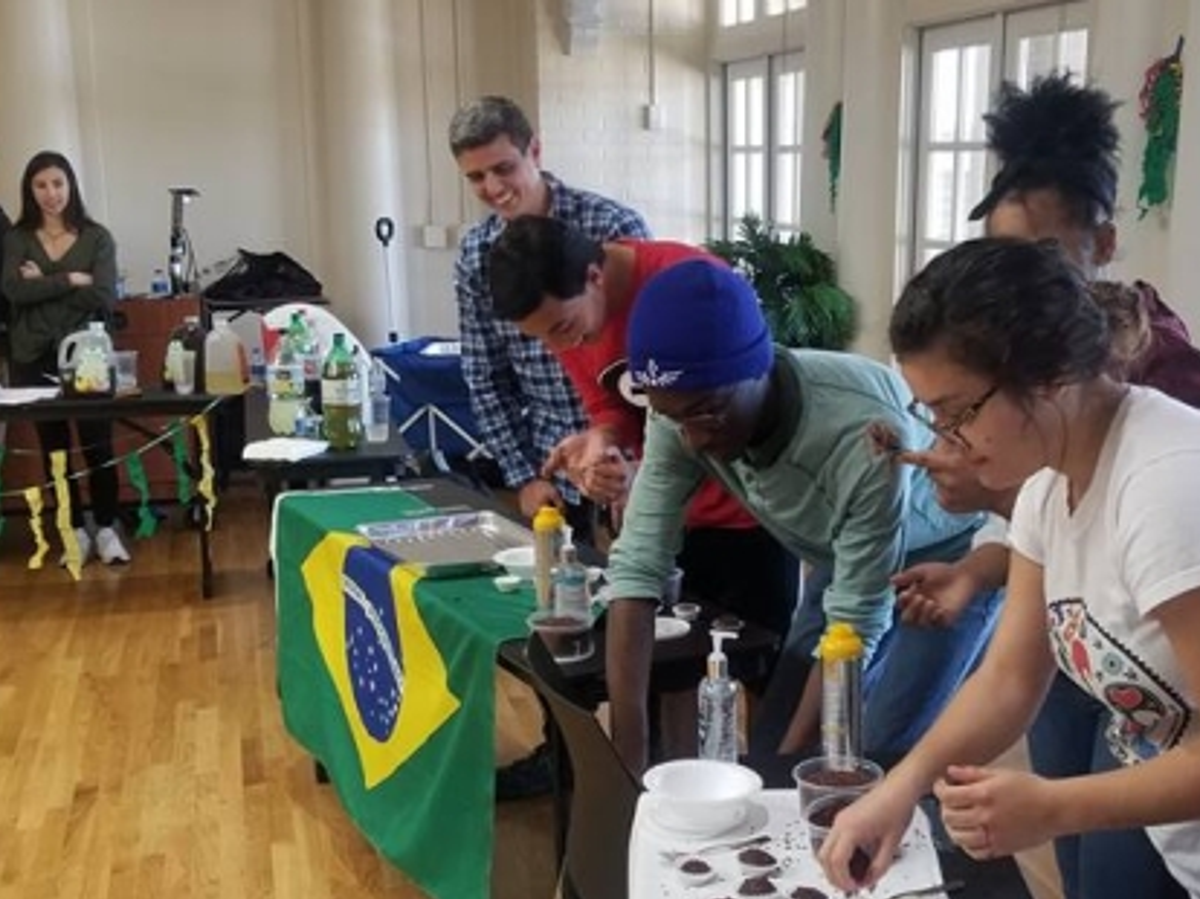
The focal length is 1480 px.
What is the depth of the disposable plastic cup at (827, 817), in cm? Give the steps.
Edge pixels: (857, 794), (814, 850)
Physical span: about 7.4 cm
Span in pixels = sqrt((857 - 814)^2 + (850 - 794)^2) = 71 px
Depth = focal length * physical span / span in pixels = 1480 * 7.4 / 71 = 154.3 cm
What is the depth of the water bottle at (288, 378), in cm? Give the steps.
Edge pixels: (285, 332), (290, 436)
Physical span: about 29.8 cm
Span in pixels = sqrt((290 - 285)^2 + (436 - 332)^2) = 104 px
Depth = focal length * physical span / span in pixels = 1480 * 29.8 / 104 = 424.1 cm
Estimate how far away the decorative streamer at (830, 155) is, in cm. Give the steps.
Edge pixels: (837, 101), (832, 210)
Physical span: about 39.3 cm
Span in pixels = sqrt((837 - 832)^2 + (210 - 101)^2) = 109 px
Depth = focal length * physical span / span in pixels = 1480 * 39.3 / 109 = 533.6 cm
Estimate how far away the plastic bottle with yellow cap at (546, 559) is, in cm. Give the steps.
Edge pixels: (547, 505), (547, 613)
Physical span: about 18.3 cm
Span in pixels = 613 - 505 = 108 px
Depth = focal length * physical span / span in pixels = 1480 * 18.3 / 108 = 250.8 cm
